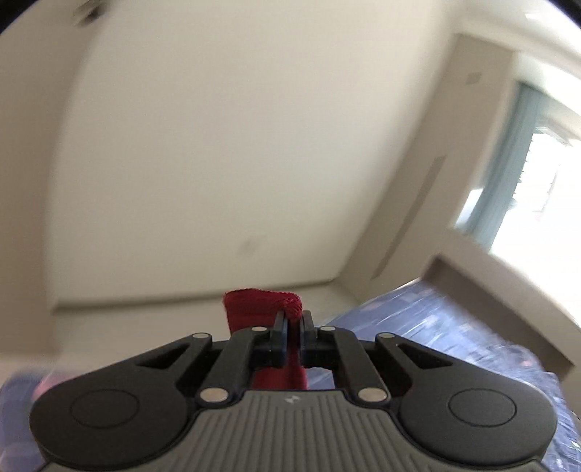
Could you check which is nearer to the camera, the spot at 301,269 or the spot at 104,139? the spot at 104,139
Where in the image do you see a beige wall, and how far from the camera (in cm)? 218,145, 88 centimetres
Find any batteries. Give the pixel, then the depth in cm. I can't find the batteries in this picture.
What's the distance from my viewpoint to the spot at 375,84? 116 centimetres
